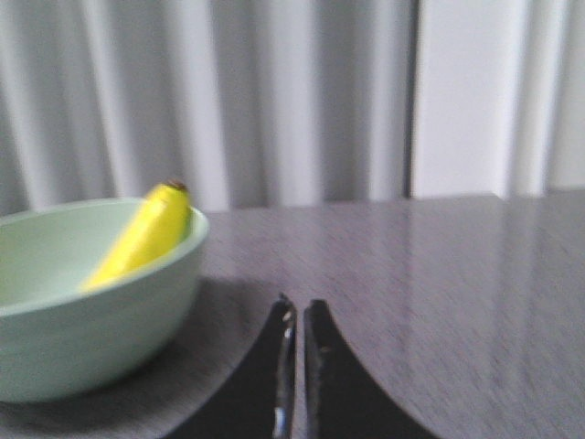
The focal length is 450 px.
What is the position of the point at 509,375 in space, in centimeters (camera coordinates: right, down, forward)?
(13.6, 10.6, 28.8)

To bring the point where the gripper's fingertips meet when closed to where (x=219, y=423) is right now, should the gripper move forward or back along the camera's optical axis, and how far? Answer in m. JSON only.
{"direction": "back", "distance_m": 0.051}

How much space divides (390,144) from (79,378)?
1.639 ft

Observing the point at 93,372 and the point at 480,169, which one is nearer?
the point at 93,372

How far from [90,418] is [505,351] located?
0.897 ft

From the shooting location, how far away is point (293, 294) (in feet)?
1.348

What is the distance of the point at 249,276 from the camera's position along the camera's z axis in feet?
1.489

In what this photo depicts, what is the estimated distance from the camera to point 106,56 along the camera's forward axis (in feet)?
2.035

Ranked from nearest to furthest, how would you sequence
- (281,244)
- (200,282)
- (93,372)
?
(93,372) → (200,282) → (281,244)

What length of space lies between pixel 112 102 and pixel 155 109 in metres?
0.059

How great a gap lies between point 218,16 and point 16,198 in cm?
44.1

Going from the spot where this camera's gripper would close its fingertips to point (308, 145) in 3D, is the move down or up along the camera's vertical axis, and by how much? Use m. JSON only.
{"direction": "up", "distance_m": 0.125}

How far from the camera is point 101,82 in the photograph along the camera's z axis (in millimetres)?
634

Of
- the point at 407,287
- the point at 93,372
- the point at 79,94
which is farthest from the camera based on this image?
the point at 79,94

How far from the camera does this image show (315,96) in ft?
2.050

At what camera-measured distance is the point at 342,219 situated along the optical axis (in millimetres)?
597

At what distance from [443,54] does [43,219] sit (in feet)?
1.654

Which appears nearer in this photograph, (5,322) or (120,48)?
(5,322)

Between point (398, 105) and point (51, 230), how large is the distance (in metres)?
0.455

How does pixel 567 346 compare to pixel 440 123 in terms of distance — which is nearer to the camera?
pixel 567 346

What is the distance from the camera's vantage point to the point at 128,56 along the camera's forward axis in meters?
0.631

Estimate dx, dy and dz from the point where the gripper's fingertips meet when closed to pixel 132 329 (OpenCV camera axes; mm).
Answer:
(-96, 38, 144)

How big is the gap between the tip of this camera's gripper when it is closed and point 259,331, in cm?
25.1

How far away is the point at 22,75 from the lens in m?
0.641

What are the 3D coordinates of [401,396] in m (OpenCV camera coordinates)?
(0.065, 0.115, 0.278)

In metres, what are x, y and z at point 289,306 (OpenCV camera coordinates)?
(-0.002, 0.024, 0.109)

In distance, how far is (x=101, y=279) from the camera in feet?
1.081
